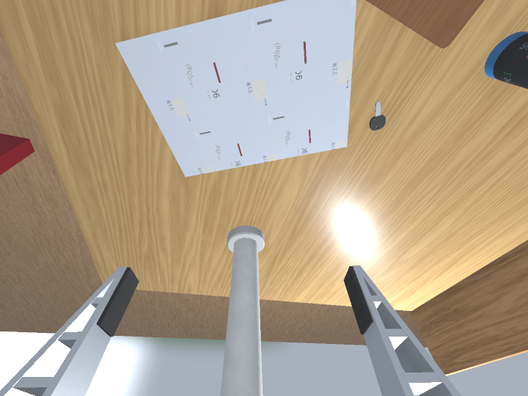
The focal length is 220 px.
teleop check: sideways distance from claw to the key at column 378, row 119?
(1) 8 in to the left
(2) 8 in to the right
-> 2
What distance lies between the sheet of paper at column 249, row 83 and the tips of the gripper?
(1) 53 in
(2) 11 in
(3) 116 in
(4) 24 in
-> 2
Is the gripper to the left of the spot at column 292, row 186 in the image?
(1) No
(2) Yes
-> 2
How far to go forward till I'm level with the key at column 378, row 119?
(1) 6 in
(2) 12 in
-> 2
